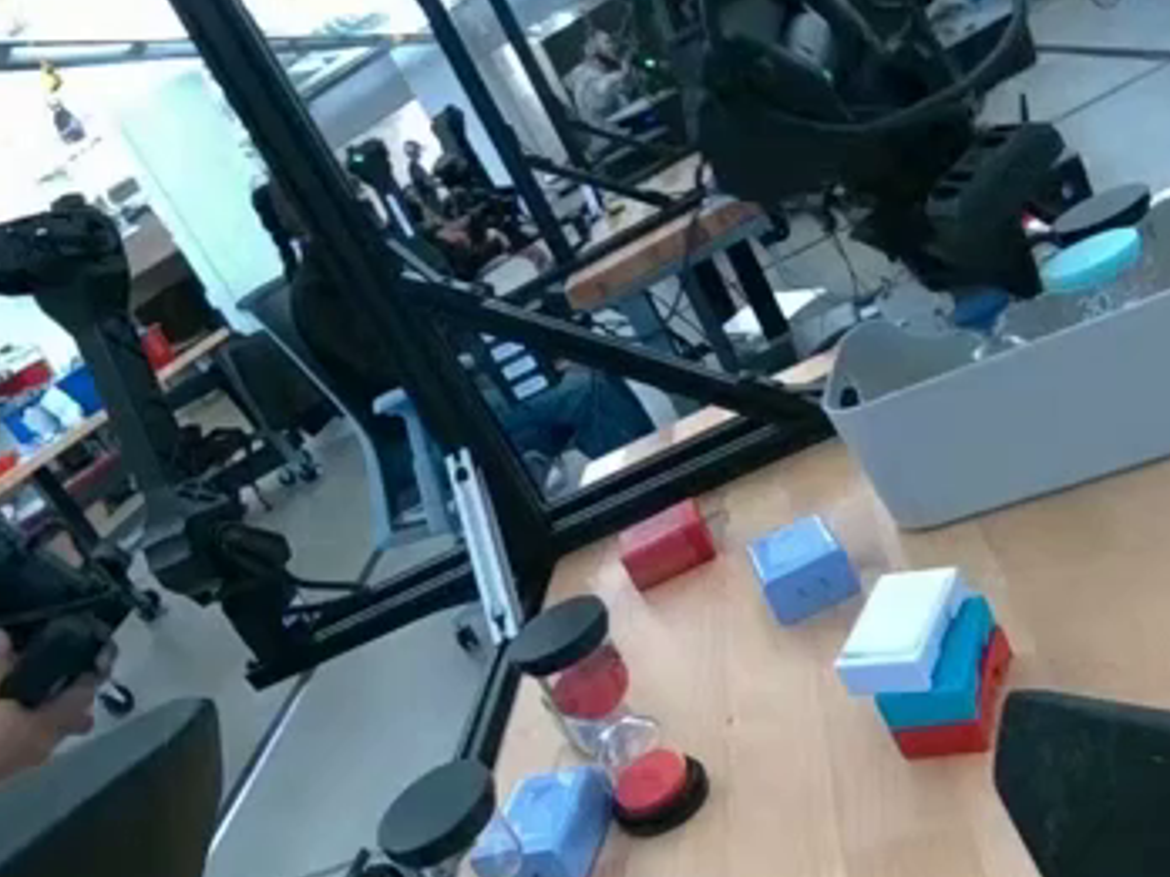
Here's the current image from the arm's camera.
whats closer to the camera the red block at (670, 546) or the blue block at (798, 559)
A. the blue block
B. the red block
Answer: A.
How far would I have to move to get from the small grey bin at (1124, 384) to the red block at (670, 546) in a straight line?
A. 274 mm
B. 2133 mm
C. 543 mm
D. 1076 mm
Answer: A.
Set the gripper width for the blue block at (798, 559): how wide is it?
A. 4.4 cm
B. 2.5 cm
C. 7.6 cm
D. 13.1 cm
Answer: A.
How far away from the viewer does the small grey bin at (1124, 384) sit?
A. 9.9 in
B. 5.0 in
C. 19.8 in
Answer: C.
